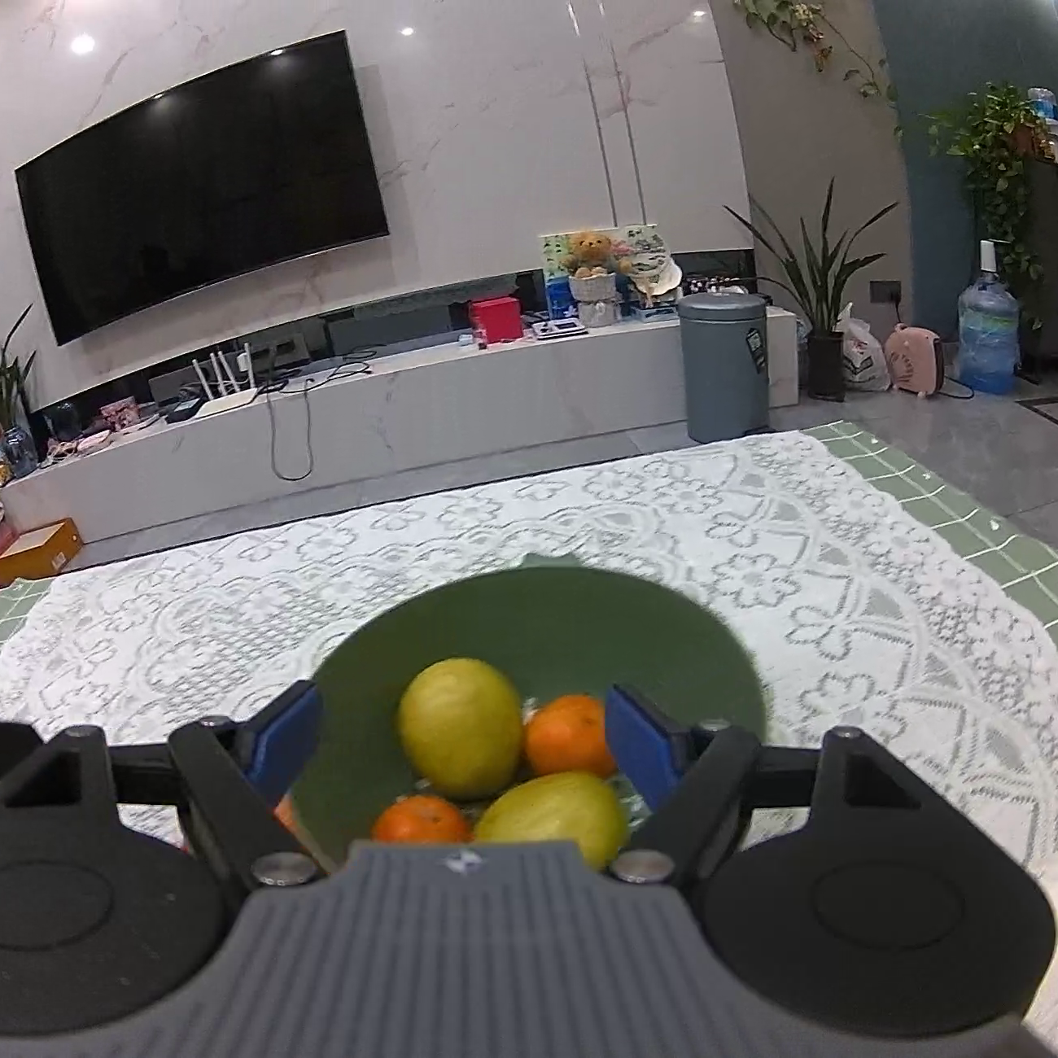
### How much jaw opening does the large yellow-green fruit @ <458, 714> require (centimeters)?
5.8 cm, roughly.

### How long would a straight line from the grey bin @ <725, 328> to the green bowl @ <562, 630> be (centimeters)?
Best guess: 138.6 cm.

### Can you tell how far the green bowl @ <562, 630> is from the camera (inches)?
That's 12.3 in.

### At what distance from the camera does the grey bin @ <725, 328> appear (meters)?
The grey bin @ <725, 328> sits about 1.396 m away.

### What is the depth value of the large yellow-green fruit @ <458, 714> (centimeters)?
26.7 cm from the camera.

